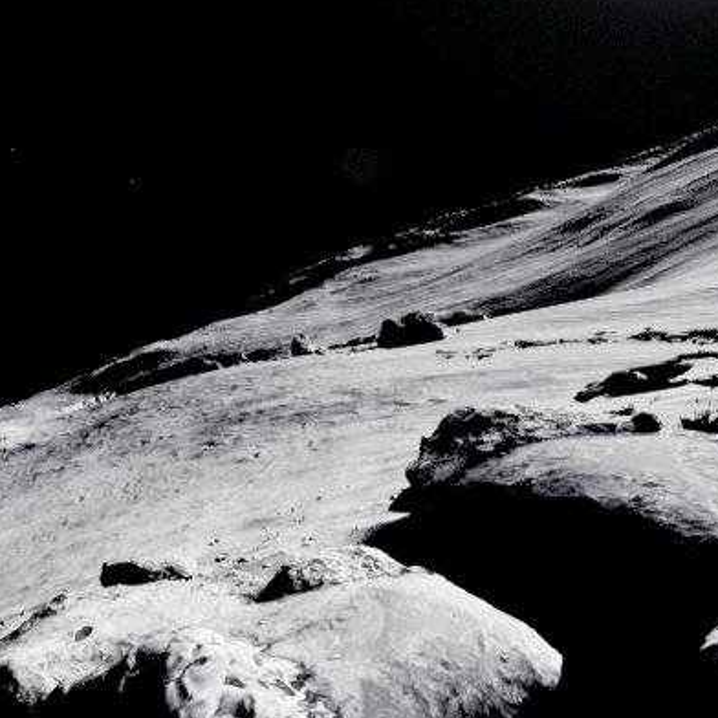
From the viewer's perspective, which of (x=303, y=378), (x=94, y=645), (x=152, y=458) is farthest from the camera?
(x=303, y=378)

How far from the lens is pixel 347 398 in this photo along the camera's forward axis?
24.3m

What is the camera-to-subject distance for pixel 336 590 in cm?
208

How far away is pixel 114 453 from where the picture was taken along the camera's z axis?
95.0ft

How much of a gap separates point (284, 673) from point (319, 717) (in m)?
0.18

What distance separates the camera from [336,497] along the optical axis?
7.83m

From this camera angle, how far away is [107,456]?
2856 cm

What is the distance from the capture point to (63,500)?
2022 cm

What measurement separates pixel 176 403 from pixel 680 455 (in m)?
42.0

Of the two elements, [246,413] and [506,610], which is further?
[246,413]

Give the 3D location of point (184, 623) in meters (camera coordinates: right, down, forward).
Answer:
(-0.58, 0.85, 1.97)

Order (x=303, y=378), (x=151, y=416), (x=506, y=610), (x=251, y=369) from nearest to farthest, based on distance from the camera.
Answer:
(x=506, y=610) → (x=303, y=378) → (x=151, y=416) → (x=251, y=369)

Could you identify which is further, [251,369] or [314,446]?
[251,369]

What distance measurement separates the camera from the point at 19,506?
22.5m

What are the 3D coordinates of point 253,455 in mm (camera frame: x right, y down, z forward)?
(-3292, 2847, 17865)

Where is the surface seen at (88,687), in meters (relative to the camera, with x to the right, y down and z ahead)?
(-0.67, 0.80, 1.47)

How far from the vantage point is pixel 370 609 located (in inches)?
72.9

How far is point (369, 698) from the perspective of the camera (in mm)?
1468

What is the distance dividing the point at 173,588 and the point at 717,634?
5.55 ft

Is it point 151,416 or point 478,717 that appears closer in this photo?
point 478,717

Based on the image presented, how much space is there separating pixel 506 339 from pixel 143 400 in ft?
111

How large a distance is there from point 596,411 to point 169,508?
29.5ft

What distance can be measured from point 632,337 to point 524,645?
3446cm
